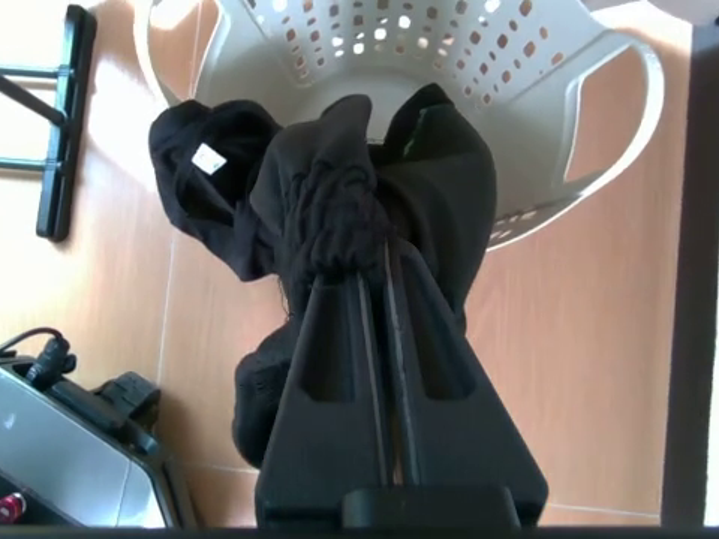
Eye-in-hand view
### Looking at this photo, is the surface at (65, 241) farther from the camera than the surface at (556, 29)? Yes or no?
yes

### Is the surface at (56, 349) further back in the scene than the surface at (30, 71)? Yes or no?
no

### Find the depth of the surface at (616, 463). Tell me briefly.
Looks like 0.772 m.

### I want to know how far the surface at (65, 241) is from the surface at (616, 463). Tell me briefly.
About 0.965 m.

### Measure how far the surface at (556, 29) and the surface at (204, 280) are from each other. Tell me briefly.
Just about 0.601 m.

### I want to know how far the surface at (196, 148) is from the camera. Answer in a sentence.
Its depth is about 0.442 m.

